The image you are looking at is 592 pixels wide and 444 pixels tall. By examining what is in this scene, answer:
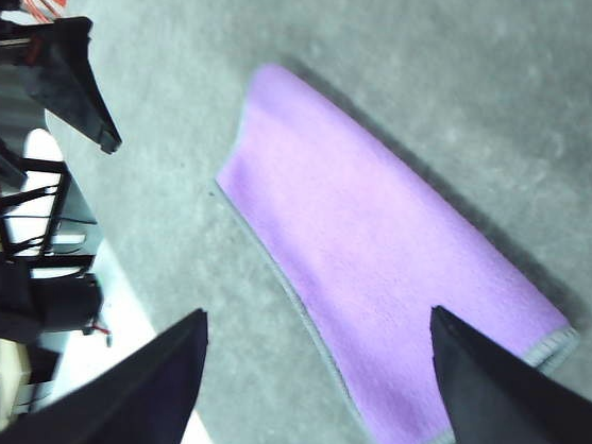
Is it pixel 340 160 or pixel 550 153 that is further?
pixel 340 160

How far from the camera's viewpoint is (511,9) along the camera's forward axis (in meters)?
0.218

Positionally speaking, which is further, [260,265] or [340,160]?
[260,265]

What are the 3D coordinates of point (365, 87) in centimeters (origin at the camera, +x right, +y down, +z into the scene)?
(4.1, -8.1, 28.5)

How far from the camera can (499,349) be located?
9.9 cm

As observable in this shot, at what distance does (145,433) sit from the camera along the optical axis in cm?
9.0

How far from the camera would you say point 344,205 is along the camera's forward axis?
0.283m

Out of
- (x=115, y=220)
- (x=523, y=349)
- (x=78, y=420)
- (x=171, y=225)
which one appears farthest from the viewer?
(x=115, y=220)

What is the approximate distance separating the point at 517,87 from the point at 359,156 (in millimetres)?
88

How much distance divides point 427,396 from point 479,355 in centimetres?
15.5

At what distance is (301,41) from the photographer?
33.0 centimetres

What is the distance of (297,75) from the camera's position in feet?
1.091

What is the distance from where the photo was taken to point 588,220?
7.54 inches

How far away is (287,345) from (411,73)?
19.2 cm

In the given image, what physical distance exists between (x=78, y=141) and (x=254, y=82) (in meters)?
0.437

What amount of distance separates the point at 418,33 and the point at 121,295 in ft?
1.375

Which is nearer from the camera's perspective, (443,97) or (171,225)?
(443,97)

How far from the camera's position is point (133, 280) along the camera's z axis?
515 millimetres

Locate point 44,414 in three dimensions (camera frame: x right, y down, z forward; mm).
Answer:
(-39, 30, 78)

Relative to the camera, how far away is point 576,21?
19.6 cm

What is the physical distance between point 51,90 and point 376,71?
0.612 ft

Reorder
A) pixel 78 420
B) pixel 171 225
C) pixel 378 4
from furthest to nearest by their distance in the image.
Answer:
pixel 171 225 > pixel 378 4 > pixel 78 420

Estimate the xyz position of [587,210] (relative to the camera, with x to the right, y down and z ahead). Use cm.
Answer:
(11.9, -0.5, 19.2)
